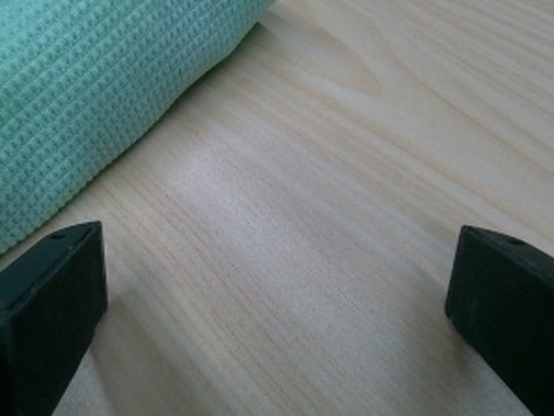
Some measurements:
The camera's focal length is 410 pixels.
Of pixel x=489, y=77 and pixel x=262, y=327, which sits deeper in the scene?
Pixel x=489, y=77
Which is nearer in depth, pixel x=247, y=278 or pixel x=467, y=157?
Pixel x=247, y=278
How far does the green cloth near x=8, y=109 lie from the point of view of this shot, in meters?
0.094 m
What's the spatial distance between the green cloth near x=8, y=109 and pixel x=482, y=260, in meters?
0.111 m
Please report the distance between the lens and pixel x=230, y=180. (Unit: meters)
0.118 m
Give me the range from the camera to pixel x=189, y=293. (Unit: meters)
0.101 m
